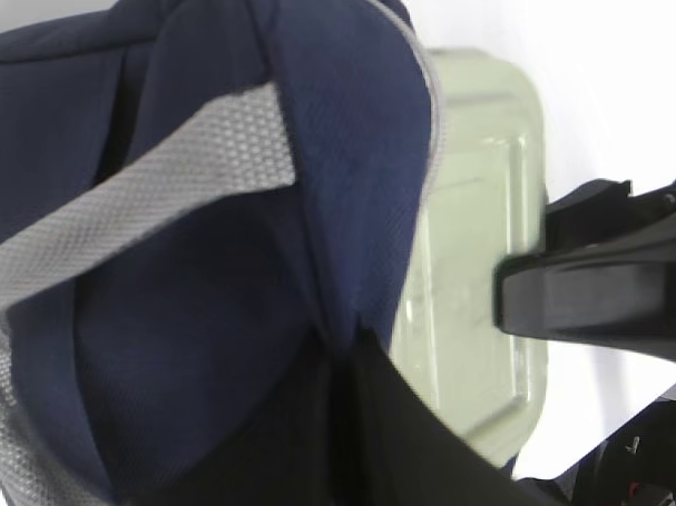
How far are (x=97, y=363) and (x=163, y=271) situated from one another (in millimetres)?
28

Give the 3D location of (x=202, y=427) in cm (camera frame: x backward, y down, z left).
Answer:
(-13.1, 4.1, 3.2)

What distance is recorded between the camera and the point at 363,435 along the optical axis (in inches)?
3.13

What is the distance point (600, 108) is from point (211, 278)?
1.608 feet

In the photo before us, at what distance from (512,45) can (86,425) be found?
0.429m

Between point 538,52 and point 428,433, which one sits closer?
point 428,433

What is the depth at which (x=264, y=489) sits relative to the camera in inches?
2.44

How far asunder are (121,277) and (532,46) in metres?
0.433

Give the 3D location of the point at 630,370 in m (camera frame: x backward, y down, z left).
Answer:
(-0.561, 0.118, -0.294)

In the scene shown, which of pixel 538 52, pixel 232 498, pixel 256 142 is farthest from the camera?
pixel 538 52

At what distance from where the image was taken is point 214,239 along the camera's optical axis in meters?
0.120

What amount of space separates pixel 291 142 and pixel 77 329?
0.070 metres

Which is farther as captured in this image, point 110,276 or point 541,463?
point 541,463

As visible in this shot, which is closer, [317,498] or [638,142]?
[317,498]

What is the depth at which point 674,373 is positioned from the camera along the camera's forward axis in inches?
23.89

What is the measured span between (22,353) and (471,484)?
111 mm

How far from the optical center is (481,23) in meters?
0.432

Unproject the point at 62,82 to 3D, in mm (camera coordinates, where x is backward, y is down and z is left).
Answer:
(-148, -46, 75)

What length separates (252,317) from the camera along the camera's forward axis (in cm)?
12.3

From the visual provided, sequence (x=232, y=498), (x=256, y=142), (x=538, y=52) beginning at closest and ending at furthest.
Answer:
1. (x=232, y=498)
2. (x=256, y=142)
3. (x=538, y=52)

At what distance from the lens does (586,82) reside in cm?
49.5

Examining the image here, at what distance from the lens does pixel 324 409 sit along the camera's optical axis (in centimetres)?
8.5

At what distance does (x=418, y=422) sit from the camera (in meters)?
0.082
